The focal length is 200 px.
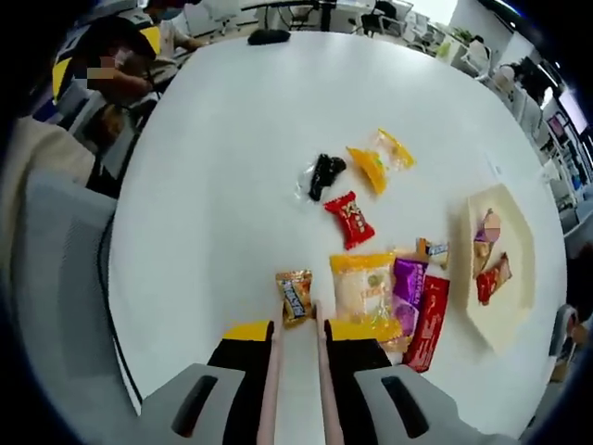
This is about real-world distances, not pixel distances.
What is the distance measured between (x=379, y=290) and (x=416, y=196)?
110 mm

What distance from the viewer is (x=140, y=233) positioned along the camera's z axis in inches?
6.35

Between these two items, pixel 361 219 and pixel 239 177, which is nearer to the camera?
pixel 361 219

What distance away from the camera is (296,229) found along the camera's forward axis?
0.16 metres

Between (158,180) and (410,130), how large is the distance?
1.046ft

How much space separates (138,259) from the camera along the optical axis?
0.503ft

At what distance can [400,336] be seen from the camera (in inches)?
4.87

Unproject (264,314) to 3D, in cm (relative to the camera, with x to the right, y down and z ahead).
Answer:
(-2.8, 6.7, 14.3)

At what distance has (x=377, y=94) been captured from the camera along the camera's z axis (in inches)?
8.89

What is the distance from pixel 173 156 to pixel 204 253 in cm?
13.3

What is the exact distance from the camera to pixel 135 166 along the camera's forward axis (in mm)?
188

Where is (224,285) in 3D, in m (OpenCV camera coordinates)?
(-0.062, 0.046, 0.149)

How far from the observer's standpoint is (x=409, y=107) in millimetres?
221

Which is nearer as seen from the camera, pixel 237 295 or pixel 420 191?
pixel 237 295

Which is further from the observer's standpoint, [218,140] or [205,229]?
[218,140]

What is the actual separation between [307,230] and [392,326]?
0.10 metres

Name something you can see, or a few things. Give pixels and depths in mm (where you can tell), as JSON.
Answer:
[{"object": "white table", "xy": [213, 167], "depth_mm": 182}, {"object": "yellow packet", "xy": [364, 283], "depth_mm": 135}, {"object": "small orange snack packet", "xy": [295, 295], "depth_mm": 142}, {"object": "small red packet", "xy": [350, 218], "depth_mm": 154}, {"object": "black packet", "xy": [322, 174], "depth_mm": 171}, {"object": "beige tray", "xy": [514, 232]}]

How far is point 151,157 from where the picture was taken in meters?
0.19
